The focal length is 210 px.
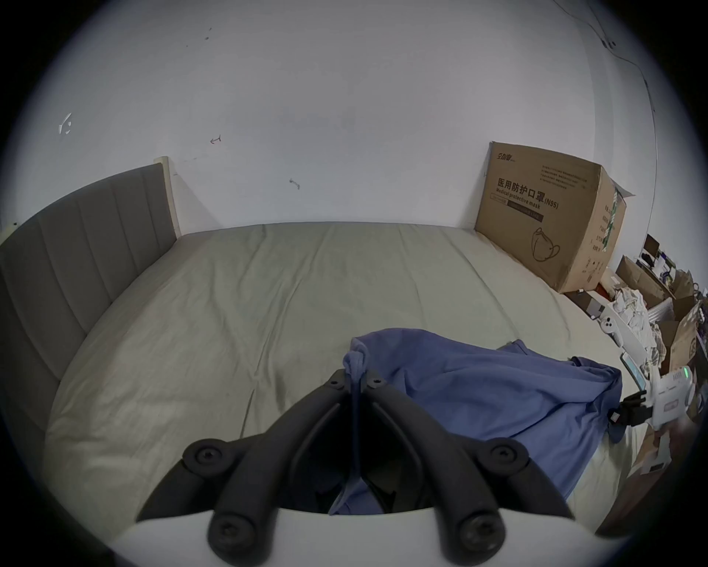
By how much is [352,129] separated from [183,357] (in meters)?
0.900

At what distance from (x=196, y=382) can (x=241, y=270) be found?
33.4 cm

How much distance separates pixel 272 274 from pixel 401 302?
314mm

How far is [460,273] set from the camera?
0.564 m

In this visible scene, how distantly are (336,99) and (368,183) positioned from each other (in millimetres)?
387

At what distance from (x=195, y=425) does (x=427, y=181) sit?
1.089 metres

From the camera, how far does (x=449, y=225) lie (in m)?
0.996

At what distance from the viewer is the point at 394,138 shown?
73.3 cm

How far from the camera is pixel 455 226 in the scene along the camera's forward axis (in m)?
1.003

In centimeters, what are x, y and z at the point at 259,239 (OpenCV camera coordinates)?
(-33.8, -16.2, 68.9)

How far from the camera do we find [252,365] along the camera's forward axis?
0.922 feet

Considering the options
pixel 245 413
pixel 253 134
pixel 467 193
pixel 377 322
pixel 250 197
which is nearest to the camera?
pixel 245 413

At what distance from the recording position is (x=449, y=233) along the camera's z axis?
88.1 centimetres

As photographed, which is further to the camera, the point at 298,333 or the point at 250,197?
the point at 250,197

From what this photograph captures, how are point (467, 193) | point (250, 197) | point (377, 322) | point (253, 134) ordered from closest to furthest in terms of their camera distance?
1. point (377, 322)
2. point (253, 134)
3. point (250, 197)
4. point (467, 193)

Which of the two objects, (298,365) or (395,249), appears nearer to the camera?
(298,365)

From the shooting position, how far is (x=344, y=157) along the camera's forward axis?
754mm

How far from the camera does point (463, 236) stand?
86.8cm

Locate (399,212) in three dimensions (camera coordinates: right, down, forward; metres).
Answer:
(0.207, -0.332, 0.921)

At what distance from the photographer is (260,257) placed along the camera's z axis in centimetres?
57.0

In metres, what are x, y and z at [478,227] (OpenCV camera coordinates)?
(0.676, -0.307, 0.988)

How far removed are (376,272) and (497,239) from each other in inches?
29.15

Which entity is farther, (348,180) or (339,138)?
(348,180)
